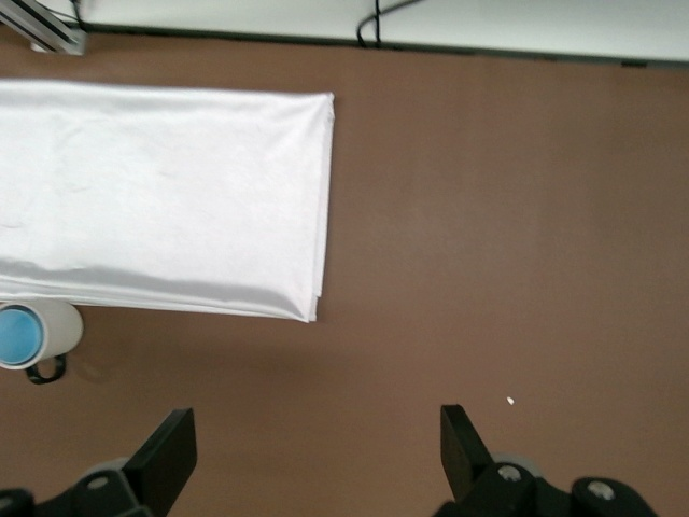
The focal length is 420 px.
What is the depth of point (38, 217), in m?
0.662
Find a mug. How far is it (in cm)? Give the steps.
Pixel: (64, 322)
Edge pixels: (41, 299), (41, 360)
Apparent span = 360 − 299 = 61 px
Physical span ≈ 9.0 cm
Depth = focal length × physical span ÷ apparent span = 420 × 9.0 ÷ 61 = 62.0 cm
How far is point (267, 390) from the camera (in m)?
0.647
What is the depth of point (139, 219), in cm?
65.7
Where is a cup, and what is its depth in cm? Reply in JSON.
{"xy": [15, 335], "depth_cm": 59.0}
